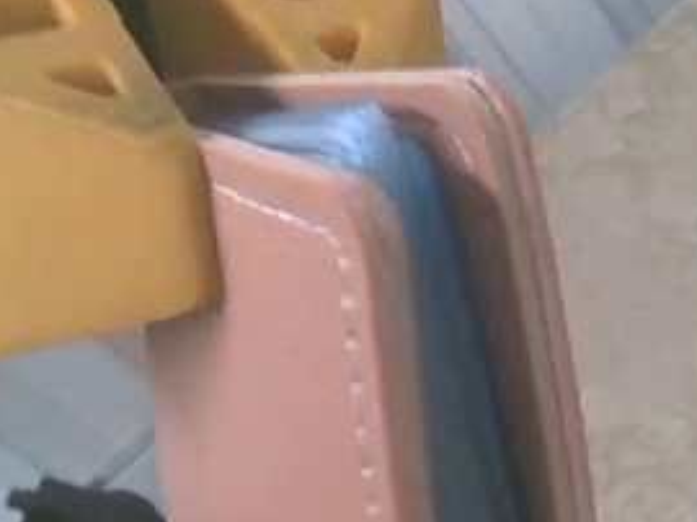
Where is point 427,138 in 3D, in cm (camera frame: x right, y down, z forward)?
(0.6, -0.9, 7.4)

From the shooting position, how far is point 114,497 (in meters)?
0.426

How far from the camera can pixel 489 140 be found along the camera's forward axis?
7.1 cm

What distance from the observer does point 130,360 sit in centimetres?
74.2

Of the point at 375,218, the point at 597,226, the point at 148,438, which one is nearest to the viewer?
the point at 375,218

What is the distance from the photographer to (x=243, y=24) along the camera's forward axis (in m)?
0.103

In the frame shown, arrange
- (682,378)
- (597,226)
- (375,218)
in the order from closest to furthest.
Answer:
(375,218), (682,378), (597,226)

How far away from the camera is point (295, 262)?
0.075 meters

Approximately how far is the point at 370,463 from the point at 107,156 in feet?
0.110

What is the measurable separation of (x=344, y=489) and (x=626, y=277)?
1.486ft

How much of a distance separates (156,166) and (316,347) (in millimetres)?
21

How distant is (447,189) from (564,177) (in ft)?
1.807

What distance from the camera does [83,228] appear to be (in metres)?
0.088

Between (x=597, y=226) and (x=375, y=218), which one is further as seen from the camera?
(x=597, y=226)

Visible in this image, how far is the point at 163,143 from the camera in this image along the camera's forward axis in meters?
0.082

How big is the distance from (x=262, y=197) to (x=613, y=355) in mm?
422

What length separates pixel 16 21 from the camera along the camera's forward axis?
0.332 feet

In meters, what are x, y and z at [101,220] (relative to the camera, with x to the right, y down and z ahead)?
(-0.021, -0.003, 0.087)

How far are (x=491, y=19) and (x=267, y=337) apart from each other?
64.9 cm

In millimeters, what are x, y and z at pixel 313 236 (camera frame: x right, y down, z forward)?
(-2, -2, 72)

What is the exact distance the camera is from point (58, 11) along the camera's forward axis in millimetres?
101
